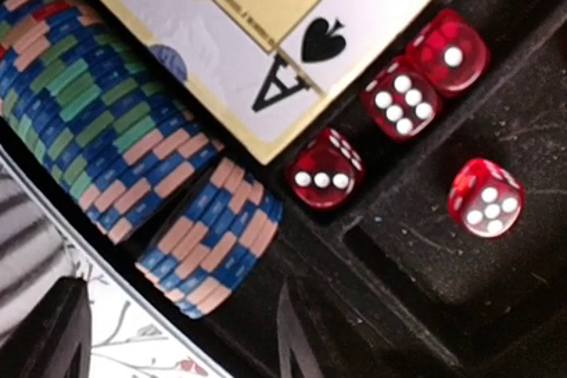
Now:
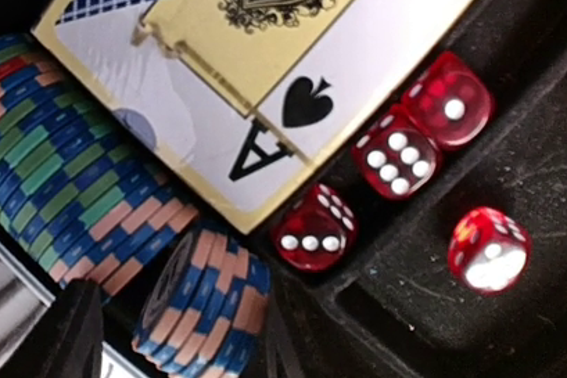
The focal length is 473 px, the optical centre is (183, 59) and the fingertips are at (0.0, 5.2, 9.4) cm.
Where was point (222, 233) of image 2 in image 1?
[241, 166]
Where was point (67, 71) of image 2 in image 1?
[107, 12]
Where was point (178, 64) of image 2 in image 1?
[210, 4]
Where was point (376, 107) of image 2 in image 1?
[384, 48]
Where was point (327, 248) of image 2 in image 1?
[337, 185]
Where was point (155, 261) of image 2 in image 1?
[179, 188]
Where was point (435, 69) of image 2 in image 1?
[437, 22]
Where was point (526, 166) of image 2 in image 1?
[519, 122]
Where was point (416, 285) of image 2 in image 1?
[418, 235]
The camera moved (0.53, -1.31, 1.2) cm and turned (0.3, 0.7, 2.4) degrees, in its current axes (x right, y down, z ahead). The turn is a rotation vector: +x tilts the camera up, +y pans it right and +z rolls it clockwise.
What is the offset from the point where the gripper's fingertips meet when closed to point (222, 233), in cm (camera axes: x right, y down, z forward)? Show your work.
Same point in image 1: (241, 166)
Lens distortion: too large to triangulate
Estimated depth: about 9.8 cm
Right of the camera: about 0.9 cm
Down from the camera: about 3.8 cm
From the fingertips = (right, down, depth) - fingertips = (0.9, 3.8, 9.8) - (0.0, 5.2, 9.4) = (0.9, -1.4, 0.4) cm
Between the fingers? maybe
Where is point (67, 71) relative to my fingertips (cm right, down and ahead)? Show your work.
Same point in image 1: (107, 12)
Lens distortion: small
Corrected for the turn = (107, 12) rotated by (-0.3, -0.7, -2.4) degrees = (99, 18)
Disparity in y = 18 - 71 = -53 px
Pixels from centre = 18 - 59 = -41 px
Depth = (focal length * move down - pixels from centre * move ahead) / disparity = (473 * (-1.31) - (-41) * 1.2) / (-53) = (-619.63 - (-49.2)) / (-53) = -570.43 / (-53) = 10.8 cm
Right of the camera = (x - centre x) * depth / focal length = (67 - 183) * 10.8 / 473 = -2.6 cm
Down from the camera = (y - centre y) * depth / focal length = (71 - 59) * 10.8 / 473 = 0.3 cm
From the fingertips = (right, down, depth) - fingertips = (-2.6, 0.3, 10.8) - (0.0, 5.2, 9.4) = (-2.6, -4.9, 1.4) cm
Between the fingers? no
